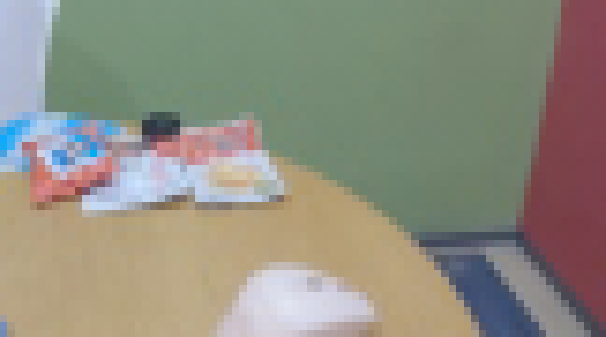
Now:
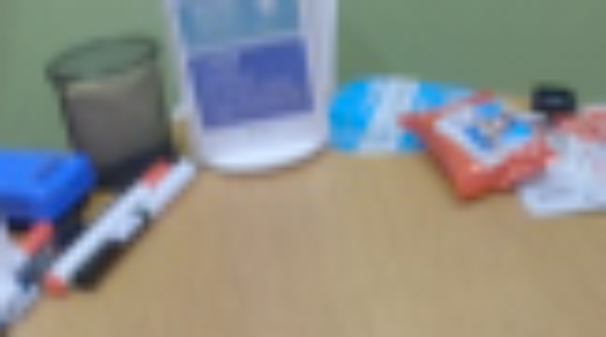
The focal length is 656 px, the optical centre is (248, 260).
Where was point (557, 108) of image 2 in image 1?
[161, 131]
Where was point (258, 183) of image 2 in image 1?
out of view
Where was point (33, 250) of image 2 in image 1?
out of view
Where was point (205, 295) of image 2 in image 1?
out of view
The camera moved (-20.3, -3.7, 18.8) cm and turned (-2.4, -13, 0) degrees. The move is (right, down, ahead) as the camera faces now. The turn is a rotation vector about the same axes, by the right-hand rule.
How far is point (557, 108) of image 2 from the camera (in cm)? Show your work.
Match in image 1: (161, 131)
Lens distortion: too large to triangulate
Depth ≈ 50.5 cm
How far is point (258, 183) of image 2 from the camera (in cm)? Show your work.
Match in image 1: out of view, so can't triangulate
Depth ≈ 48.1 cm
